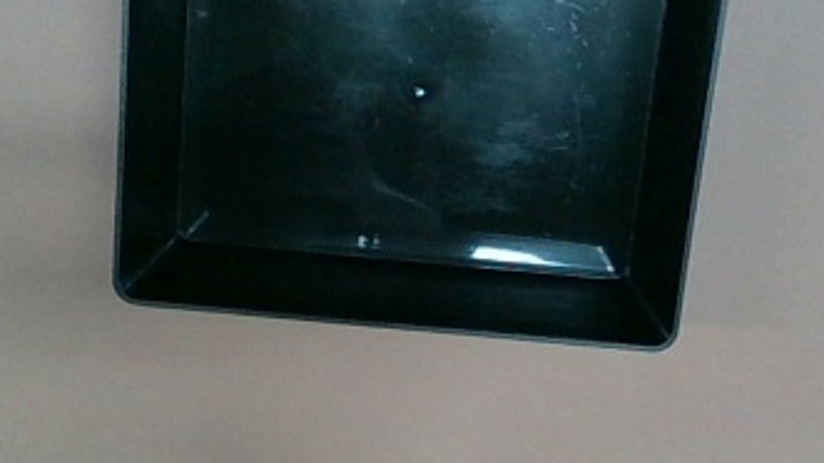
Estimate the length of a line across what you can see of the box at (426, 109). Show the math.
Physical size ≈ 33.2 cm
Opposite edges: (123, 82), (703, 135)
Size in pixels = √((703 - 123)² + (135 - 82)²) = 582 px
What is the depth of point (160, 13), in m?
0.57
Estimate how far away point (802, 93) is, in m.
0.62
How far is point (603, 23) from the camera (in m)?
0.61
